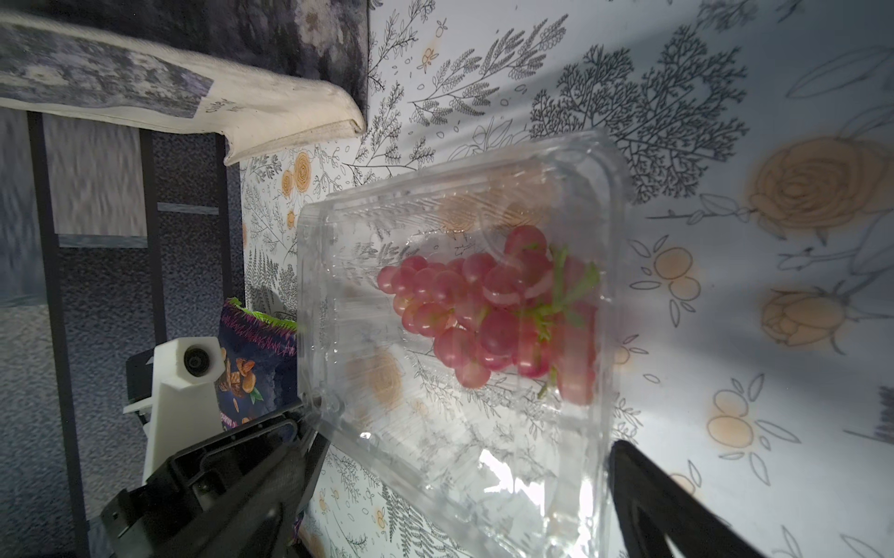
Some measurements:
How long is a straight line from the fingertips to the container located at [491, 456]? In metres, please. 0.106 meters from the fingertips.
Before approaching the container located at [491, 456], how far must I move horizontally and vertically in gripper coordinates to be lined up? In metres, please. You'd move 0.023 meters to the right and 0.083 meters down.
